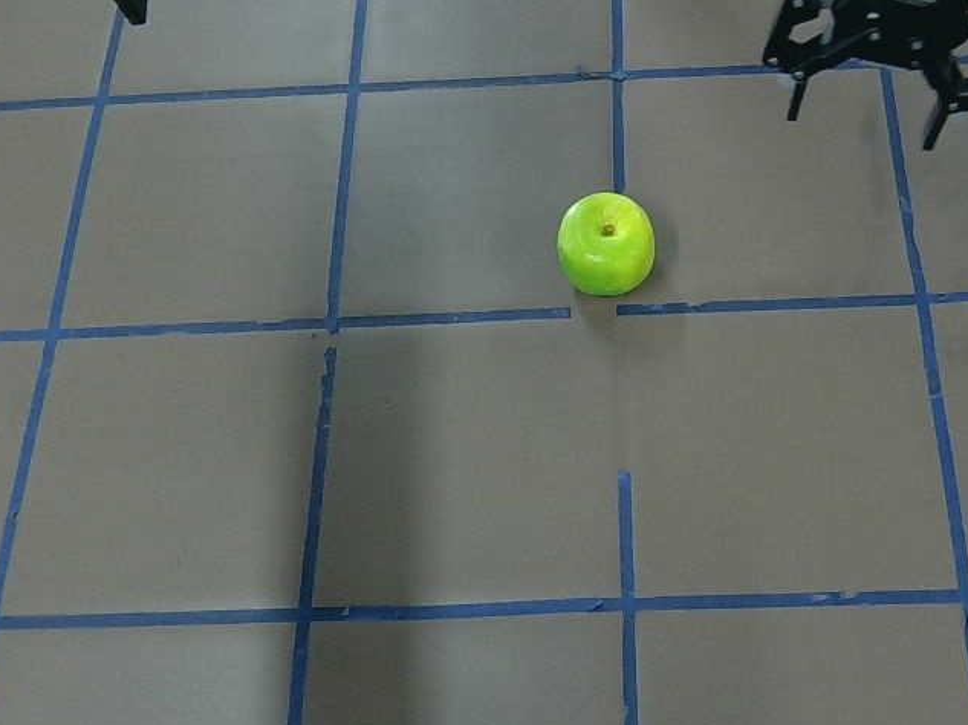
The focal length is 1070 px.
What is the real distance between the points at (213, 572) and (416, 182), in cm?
36.6
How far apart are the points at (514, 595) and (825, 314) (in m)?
0.335
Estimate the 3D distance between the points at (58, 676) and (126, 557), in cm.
9.4
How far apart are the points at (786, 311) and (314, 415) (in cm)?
39.3
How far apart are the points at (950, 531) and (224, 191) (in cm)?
67.5
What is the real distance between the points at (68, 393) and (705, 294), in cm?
53.1
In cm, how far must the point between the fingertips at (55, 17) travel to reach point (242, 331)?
36.8
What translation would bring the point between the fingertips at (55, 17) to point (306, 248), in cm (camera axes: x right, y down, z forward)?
3.8, 9.7, 35.4
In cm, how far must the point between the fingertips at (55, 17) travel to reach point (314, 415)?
37.9
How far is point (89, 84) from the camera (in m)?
1.010
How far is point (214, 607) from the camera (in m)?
0.800
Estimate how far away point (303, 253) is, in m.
0.922
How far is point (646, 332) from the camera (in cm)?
87.3
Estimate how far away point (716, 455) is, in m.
0.829
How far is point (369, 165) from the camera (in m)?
0.955
